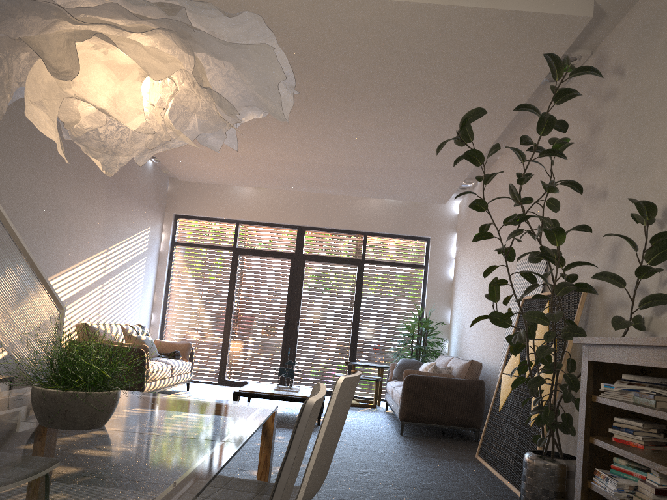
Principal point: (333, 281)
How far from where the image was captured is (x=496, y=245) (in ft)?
23.8

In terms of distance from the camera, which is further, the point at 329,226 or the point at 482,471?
the point at 329,226

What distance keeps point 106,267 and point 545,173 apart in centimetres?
574

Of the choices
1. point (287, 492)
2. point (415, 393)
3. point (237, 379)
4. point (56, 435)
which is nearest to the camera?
point (287, 492)

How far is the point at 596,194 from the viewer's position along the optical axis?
4402 mm

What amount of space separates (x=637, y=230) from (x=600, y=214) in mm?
594

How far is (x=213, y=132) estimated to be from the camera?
2020 millimetres

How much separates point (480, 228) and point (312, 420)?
3823mm

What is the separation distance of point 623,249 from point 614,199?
0.42 meters

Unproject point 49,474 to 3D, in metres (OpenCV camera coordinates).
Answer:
(-0.56, 0.38, 1.14)

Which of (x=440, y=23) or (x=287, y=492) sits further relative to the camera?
(x=440, y=23)

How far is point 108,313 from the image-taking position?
8.14m

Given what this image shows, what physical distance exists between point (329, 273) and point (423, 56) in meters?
5.72

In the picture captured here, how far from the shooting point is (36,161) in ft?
19.5

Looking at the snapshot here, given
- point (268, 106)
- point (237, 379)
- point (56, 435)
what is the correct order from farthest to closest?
point (237, 379) > point (268, 106) > point (56, 435)

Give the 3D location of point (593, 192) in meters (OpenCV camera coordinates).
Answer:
(2.01, -0.69, 4.47)

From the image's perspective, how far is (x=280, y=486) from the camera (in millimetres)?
1060

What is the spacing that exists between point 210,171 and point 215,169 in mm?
197

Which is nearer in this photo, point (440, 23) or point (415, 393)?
point (440, 23)

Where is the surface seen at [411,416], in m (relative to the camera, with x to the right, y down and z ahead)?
(0.87, 1.51, 6.48)

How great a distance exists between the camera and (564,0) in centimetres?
404

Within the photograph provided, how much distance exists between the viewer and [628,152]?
3.94 metres

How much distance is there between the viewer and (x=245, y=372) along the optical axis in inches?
396
